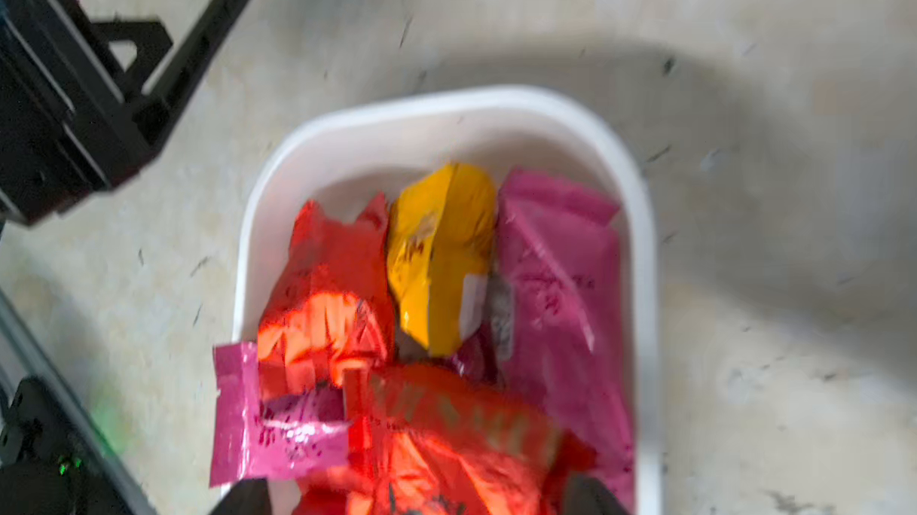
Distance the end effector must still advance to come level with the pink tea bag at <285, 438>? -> 6.2 centimeters from the fingertips.
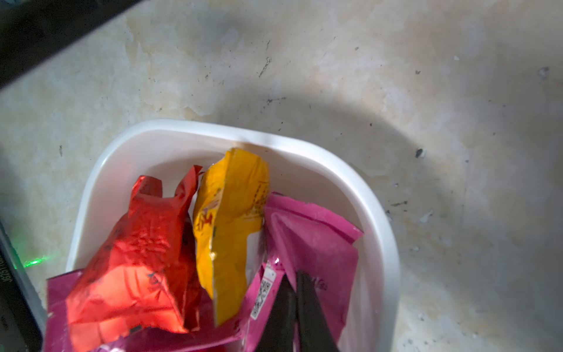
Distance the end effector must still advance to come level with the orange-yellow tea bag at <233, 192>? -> 0.8 centimeters from the fingertips.
